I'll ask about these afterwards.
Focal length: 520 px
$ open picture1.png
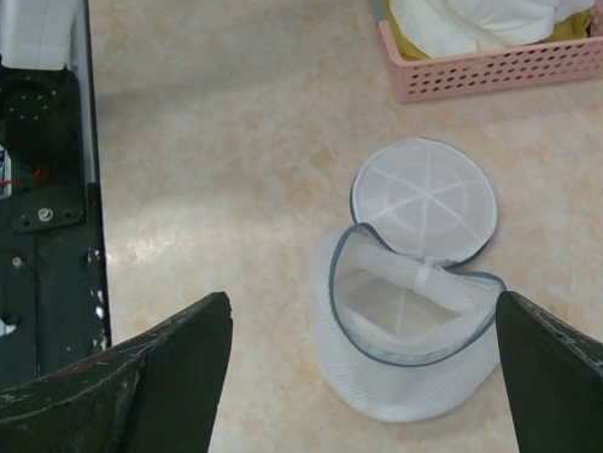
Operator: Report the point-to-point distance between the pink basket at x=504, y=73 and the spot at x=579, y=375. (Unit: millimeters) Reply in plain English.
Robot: They're about 575mm apart.
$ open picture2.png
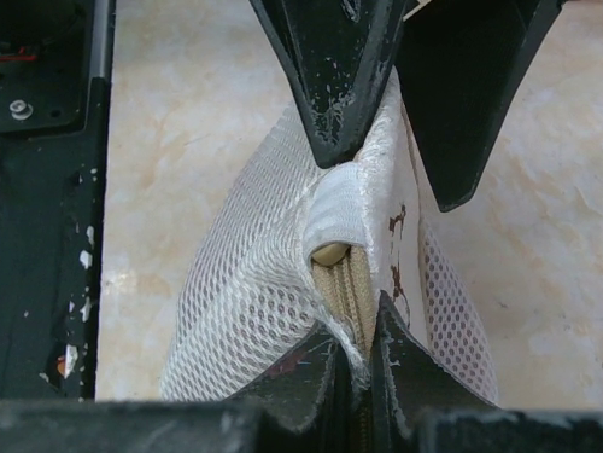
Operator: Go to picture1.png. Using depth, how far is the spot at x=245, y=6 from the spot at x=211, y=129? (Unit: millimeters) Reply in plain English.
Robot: Approximately 190mm.
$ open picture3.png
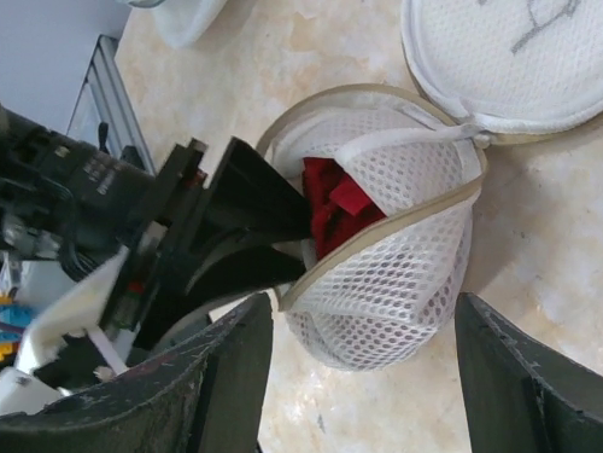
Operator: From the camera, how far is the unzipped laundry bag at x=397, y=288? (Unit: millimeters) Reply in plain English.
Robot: Its depth is about 222mm.
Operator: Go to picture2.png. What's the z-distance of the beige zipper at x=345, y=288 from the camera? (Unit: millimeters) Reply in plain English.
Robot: It's 114mm away.
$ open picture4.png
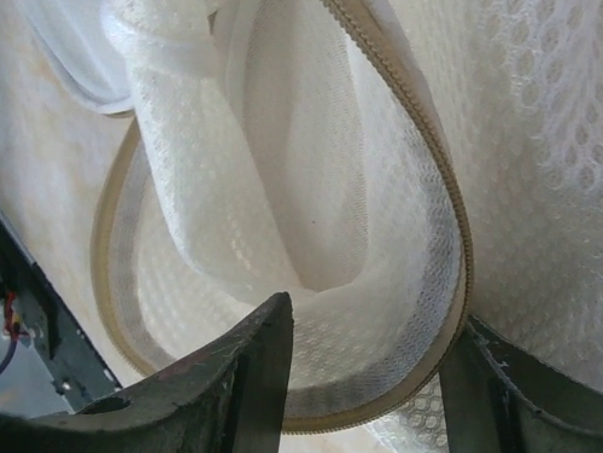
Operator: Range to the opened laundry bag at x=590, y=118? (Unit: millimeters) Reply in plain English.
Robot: It's about 100mm away.
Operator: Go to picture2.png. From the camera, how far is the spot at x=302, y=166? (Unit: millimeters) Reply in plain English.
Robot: Roughly 152mm from the viewpoint.
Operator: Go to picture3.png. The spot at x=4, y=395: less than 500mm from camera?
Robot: yes
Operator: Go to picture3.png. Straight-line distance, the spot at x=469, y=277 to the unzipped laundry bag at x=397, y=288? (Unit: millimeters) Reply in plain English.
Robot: They're about 68mm apart.
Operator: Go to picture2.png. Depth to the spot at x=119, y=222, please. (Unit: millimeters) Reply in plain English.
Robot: It's 344mm away.
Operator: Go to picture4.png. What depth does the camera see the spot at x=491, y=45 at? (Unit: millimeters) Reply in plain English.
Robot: The camera is 109mm from the spot at x=491, y=45.
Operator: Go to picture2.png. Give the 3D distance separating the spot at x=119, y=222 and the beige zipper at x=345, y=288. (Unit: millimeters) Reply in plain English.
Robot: Straight line: 260mm.
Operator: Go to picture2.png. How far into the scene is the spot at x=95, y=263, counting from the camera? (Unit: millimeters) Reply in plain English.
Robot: Its depth is about 332mm.
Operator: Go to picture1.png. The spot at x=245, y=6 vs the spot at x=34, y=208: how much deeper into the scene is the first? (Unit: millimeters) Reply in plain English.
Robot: Approximately 110mm.
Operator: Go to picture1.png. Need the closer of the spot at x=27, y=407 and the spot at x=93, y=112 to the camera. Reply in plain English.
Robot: The spot at x=27, y=407 is in front.
